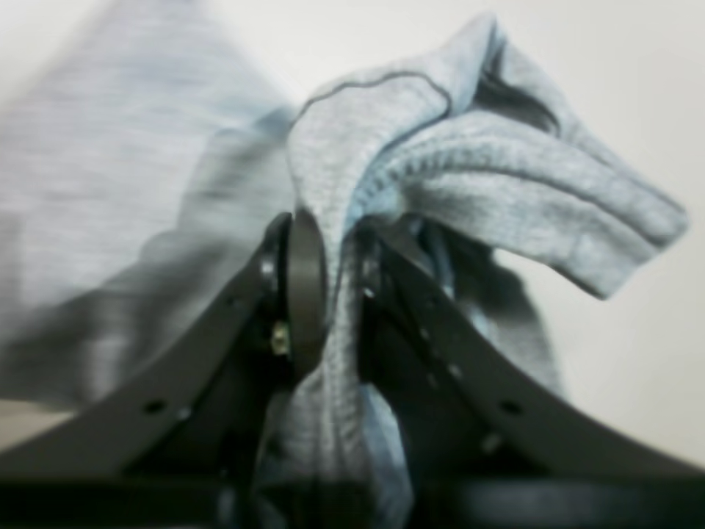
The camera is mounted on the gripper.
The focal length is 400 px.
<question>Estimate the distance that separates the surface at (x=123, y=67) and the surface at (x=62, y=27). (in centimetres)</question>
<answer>about 2.6 centimeters</answer>
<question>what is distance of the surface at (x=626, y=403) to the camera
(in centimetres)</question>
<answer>about 31.7 centimeters</answer>
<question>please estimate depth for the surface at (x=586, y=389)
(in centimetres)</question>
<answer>about 29.3 centimeters</answer>
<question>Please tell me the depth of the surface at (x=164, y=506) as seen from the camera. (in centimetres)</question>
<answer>about 3.7 centimeters</answer>
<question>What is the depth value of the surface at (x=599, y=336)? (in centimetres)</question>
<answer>about 29.2 centimeters</answer>
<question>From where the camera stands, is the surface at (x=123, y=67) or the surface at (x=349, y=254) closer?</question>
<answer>the surface at (x=349, y=254)</answer>
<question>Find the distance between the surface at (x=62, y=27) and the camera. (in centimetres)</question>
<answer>about 14.5 centimeters</answer>
